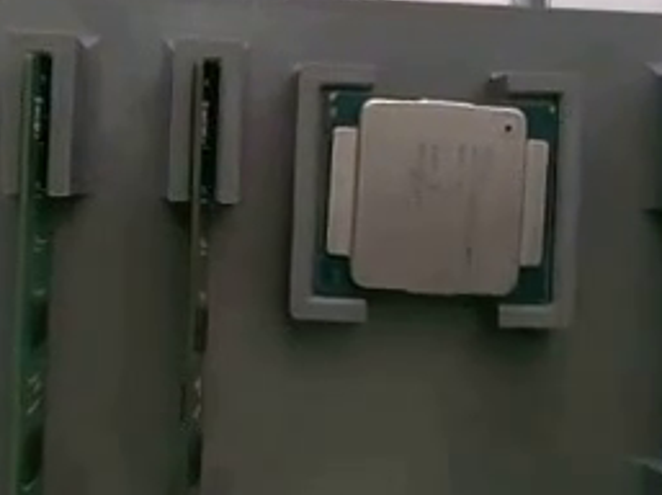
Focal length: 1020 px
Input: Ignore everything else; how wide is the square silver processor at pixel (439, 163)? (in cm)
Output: 3.8cm.
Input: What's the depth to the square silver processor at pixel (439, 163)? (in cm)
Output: 22.7cm.
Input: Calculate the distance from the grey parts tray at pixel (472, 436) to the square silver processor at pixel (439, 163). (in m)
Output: 0.067m.
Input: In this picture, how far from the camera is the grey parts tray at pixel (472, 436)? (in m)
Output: 0.240m.
